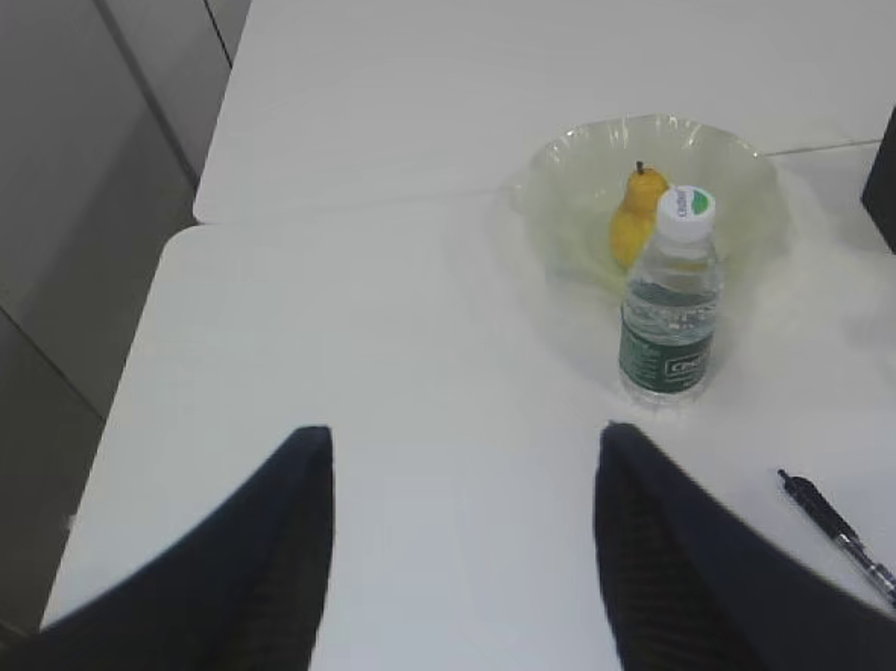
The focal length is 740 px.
i need the depth for the bottle at pixel [672, 298]
(Unit: inches)

17.9 inches.

How far left/right must the TCP travel to sit in line with the bottle at pixel [672, 298] in inches?

5.1 inches to the right.

